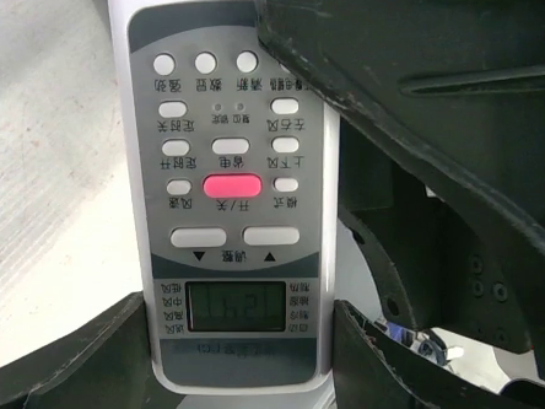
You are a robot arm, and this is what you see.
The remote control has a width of 4.8 cm.
